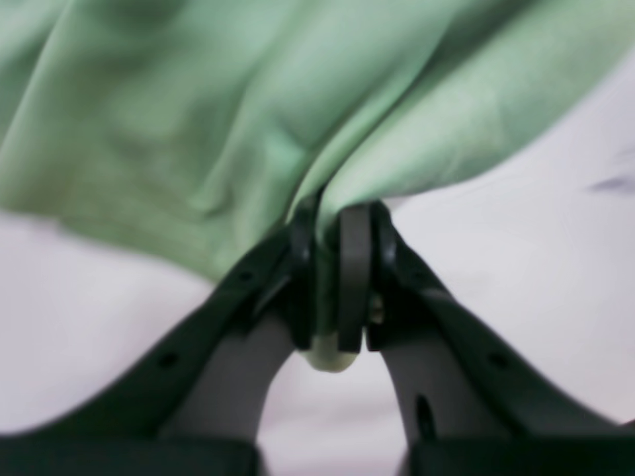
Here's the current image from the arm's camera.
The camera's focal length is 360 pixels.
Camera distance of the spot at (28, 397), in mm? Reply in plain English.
The estimated depth of the spot at (28, 397) from the camera is 288 mm.
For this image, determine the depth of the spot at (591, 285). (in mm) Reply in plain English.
The range from the camera to the spot at (591, 285) is 128 mm.
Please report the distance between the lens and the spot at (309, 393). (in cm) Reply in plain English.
The distance from the camera to the spot at (309, 393) is 19.2 cm.
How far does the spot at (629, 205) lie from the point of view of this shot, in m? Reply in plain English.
Seen from the camera, the spot at (629, 205) lies at a depth of 0.114 m.
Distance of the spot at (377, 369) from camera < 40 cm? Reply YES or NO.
YES.
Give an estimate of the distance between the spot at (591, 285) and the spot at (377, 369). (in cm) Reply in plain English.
In the real scene, the spot at (591, 285) and the spot at (377, 369) are separated by 9.6 cm, point to point.
